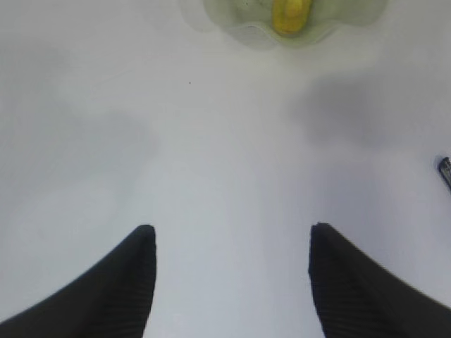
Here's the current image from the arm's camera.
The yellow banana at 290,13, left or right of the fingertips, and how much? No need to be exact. Maybe 5 cm right.
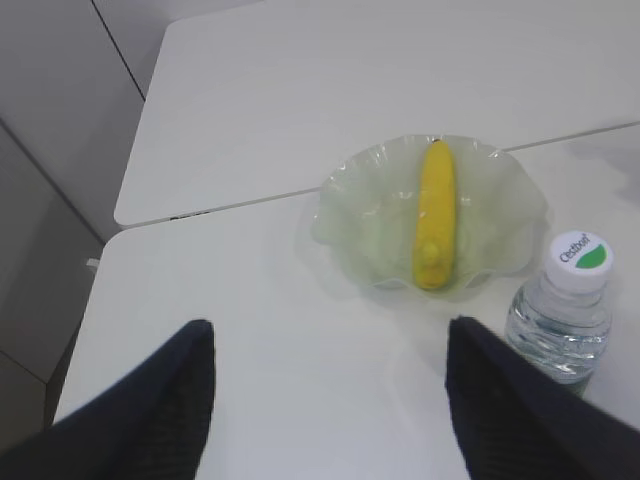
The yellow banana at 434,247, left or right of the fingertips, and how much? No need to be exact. Maybe 9 cm right.
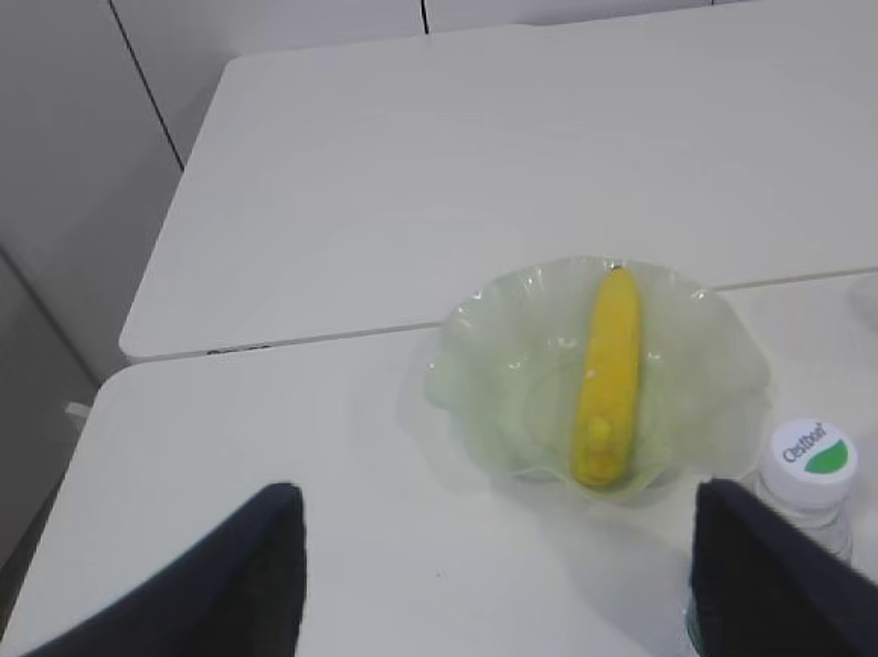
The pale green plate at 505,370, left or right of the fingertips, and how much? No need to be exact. Maybe 1 cm right.
